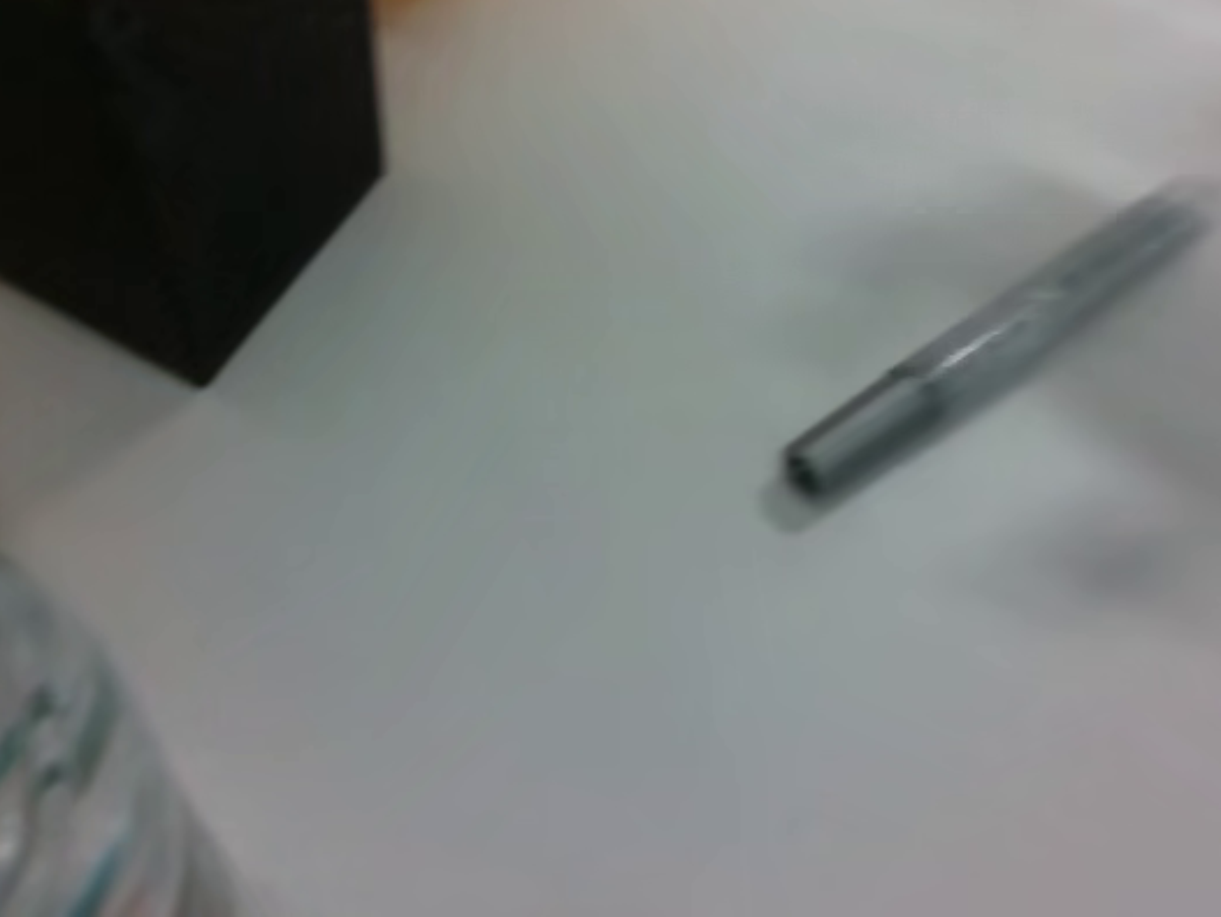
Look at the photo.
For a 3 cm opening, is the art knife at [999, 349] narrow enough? Yes.
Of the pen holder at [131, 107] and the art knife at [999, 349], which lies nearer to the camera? Closer: the pen holder
